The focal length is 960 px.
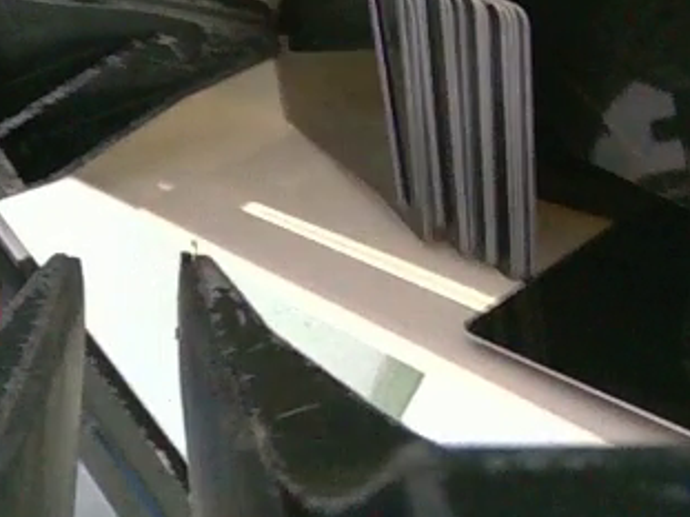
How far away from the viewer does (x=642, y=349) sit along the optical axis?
0.530 feet

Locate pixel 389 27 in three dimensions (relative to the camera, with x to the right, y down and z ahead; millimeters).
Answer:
(9, -49, 204)

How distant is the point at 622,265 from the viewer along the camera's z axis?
0.171 meters

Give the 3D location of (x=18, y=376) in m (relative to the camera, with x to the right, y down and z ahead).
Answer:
(-0.032, 0.012, 0.091)

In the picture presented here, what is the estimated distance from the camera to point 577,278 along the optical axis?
0.576 feet

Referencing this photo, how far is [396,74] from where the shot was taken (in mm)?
207

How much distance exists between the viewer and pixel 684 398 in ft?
0.505

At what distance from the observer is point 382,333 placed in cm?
19.1

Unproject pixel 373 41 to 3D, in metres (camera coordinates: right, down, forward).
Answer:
(0.006, -0.047, 0.210)

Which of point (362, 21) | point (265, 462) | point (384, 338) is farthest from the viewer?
point (362, 21)

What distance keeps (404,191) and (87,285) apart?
0.300m

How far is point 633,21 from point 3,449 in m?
0.116

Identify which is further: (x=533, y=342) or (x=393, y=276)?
(x=393, y=276)

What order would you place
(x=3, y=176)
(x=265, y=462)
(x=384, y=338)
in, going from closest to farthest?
(x=265, y=462)
(x=384, y=338)
(x=3, y=176)

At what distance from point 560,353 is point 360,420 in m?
0.086

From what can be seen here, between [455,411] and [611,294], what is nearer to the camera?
[611,294]

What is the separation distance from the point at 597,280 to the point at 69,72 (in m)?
0.131

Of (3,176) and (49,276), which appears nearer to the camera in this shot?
(49,276)

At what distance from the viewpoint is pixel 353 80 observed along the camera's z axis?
22.6cm

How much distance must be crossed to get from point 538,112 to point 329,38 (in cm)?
6.7

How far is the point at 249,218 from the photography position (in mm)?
235

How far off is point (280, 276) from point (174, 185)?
0.199 ft

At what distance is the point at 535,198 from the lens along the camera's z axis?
0.612 ft
